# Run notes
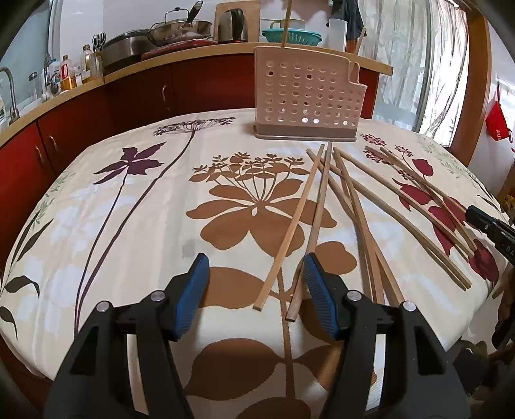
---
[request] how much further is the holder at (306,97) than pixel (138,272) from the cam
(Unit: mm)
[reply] By about 127 millimeters.
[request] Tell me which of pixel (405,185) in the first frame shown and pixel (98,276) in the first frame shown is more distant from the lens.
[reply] I'd go with pixel (405,185) in the first frame shown.
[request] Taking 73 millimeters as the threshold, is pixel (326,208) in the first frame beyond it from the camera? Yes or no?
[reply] yes
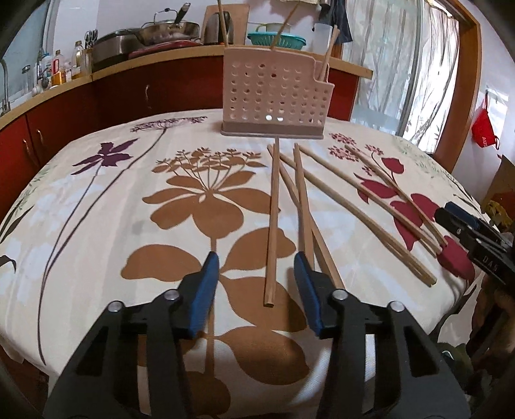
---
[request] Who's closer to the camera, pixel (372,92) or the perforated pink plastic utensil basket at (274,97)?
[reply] Looks like the perforated pink plastic utensil basket at (274,97).
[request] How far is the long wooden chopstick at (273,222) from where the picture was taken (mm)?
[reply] The long wooden chopstick at (273,222) sits about 163 millimeters away.
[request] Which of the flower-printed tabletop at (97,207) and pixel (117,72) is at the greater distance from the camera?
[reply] Pixel (117,72) is deeper.
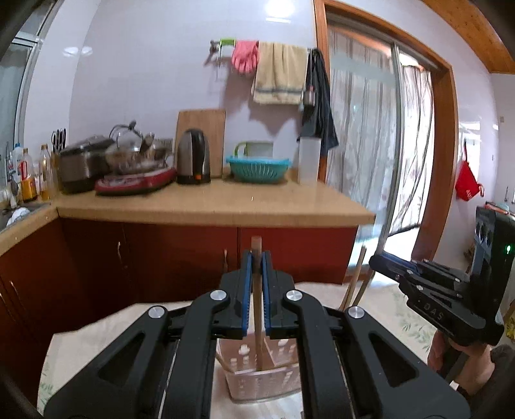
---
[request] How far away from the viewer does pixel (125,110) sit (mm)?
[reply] 871 millimeters.
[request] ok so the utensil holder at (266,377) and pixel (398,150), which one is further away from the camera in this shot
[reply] It would be pixel (398,150).
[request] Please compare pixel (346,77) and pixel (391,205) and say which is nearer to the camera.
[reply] Pixel (346,77) sits closer.
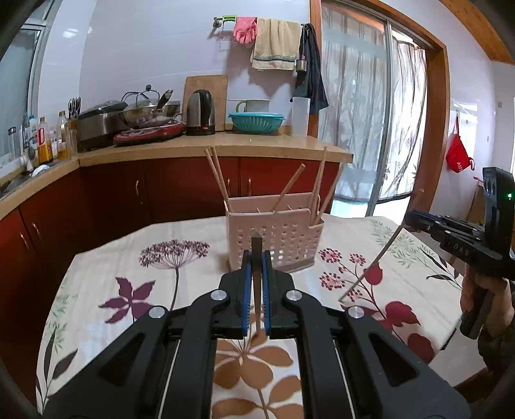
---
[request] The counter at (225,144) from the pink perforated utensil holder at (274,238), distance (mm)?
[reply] Straight line: 418 millimeters.
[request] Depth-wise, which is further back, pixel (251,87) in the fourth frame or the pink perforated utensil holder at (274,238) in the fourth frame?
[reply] Farther: pixel (251,87) in the fourth frame
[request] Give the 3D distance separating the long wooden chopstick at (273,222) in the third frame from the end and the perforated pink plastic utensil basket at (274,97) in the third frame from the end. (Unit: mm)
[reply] Straight line: 211 millimeters.
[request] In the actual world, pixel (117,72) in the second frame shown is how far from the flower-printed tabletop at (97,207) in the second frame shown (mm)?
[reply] Approximately 740 millimeters.
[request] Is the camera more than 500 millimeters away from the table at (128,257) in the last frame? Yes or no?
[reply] no
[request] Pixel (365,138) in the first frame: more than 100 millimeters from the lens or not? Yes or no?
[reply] yes
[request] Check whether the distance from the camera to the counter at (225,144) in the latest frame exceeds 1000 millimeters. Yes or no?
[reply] no
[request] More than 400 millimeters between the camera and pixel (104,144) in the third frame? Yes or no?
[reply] yes
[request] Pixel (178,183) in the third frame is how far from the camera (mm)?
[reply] I'd say 786 millimeters.
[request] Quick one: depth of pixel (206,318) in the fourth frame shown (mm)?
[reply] The depth is 61 millimeters.
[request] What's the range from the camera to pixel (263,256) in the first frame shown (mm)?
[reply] I'd estimate 140 millimeters.
